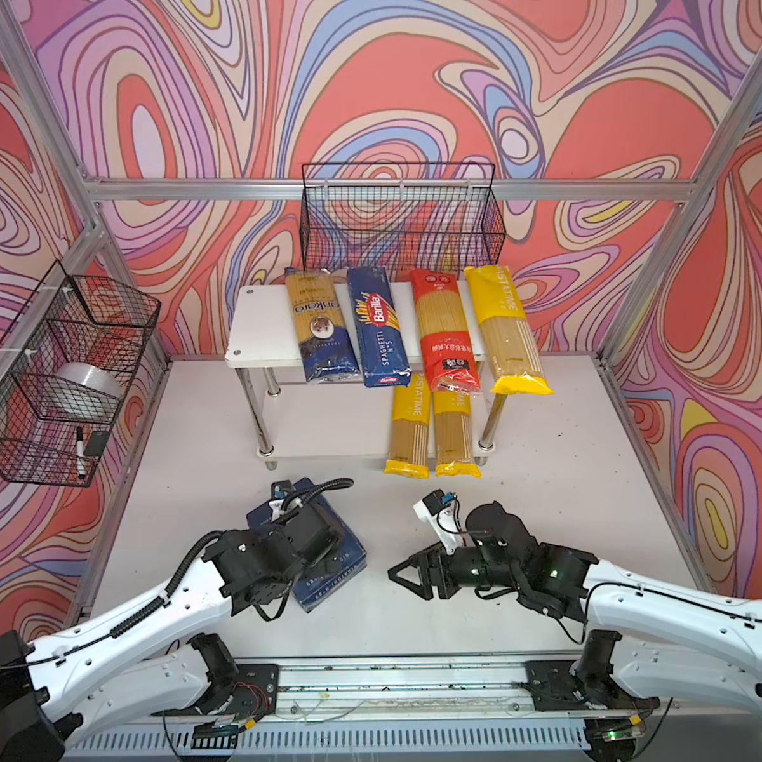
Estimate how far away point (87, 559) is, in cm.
93.6
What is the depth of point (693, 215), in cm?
95.8
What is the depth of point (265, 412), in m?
1.049
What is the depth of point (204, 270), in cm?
107.7
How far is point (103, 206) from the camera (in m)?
0.943
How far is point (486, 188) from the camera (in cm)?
90.3
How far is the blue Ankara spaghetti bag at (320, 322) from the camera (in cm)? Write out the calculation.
Endpoints: (297, 327), (344, 318)
True size ≈ 8.0 cm
Size in the image = √((344 - 297)² + (327 - 318)²) = 48 px
Focal length ≈ 470 px
Distance = focal length × true size / size in the image = 470 × 8.0 / 48 = 78.3 cm
